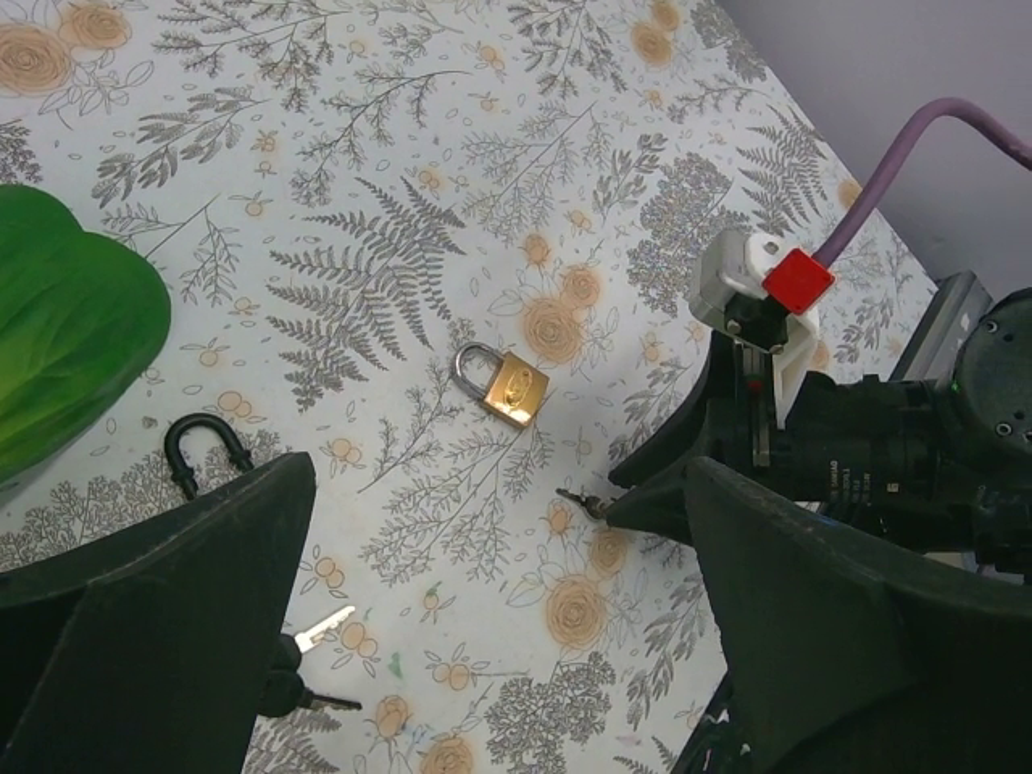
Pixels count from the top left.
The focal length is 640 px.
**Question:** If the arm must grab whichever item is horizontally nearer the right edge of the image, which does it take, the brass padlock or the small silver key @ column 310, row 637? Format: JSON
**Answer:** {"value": "the brass padlock"}

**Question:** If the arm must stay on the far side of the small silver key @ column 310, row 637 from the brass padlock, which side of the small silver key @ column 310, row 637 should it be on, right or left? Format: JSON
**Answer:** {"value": "left"}

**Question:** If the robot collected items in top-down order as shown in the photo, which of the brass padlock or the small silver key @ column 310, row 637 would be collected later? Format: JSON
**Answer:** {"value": "the small silver key"}

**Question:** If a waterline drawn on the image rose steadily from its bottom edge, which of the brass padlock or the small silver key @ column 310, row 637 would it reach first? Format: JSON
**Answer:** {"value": "the small silver key"}

